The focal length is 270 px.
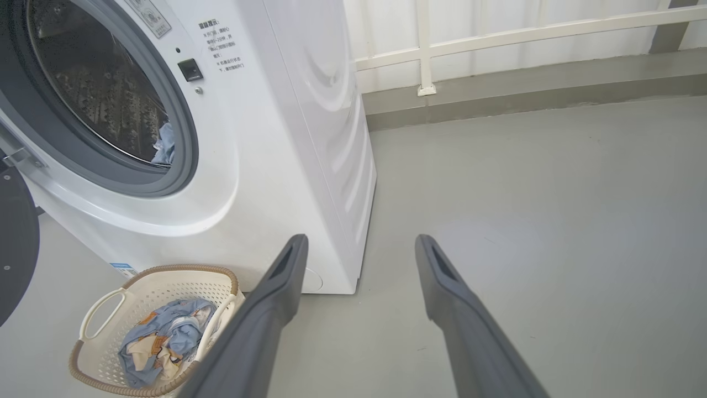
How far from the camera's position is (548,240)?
0.529 meters

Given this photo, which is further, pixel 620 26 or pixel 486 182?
pixel 620 26

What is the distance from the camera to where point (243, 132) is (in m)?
0.315

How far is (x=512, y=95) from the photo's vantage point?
0.886 meters

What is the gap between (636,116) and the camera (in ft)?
2.468

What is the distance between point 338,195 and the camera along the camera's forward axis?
1.471 ft

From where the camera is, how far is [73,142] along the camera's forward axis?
43.1 cm

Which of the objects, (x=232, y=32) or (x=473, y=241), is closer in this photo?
(x=232, y=32)

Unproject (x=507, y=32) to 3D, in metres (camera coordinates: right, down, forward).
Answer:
(0.510, -0.540, 0.876)

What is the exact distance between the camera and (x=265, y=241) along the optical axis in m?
0.448

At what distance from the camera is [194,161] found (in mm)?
383

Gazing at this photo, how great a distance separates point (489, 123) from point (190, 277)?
0.957m

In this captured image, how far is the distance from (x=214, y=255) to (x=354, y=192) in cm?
29.2

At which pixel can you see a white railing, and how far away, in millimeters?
[496,38], 886 millimeters

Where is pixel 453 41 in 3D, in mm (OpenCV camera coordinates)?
(344, -530, 916)

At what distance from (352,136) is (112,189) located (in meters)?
0.433

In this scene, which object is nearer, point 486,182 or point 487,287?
point 487,287

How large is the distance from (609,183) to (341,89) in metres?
0.632
